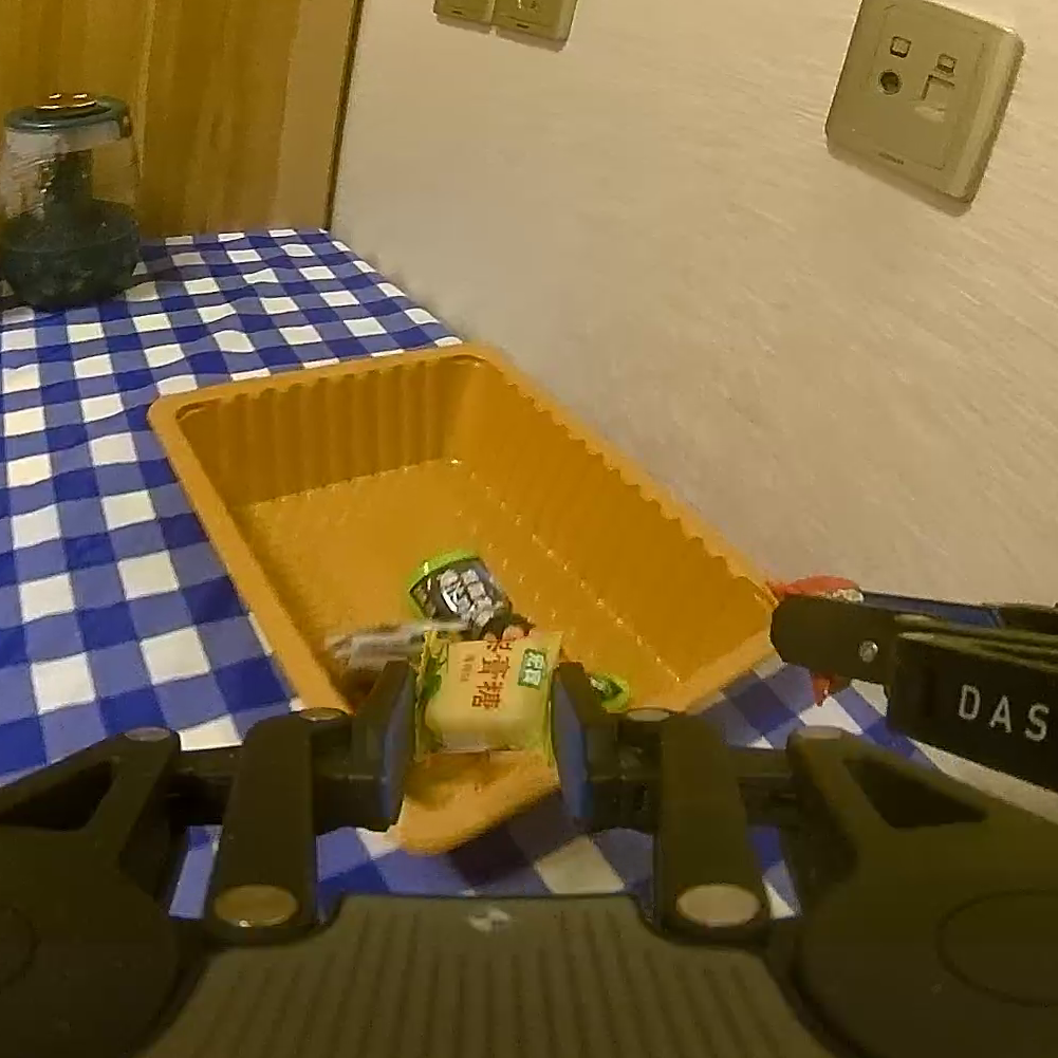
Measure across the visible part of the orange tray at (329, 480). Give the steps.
True span ≈ 23.6 cm
Edges: (204, 525), (710, 528)
Span in the image = √((710 - 204)² + (528 - 525)²) = 506 px
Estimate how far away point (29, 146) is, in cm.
48.2
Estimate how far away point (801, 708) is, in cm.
37.5
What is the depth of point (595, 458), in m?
0.419
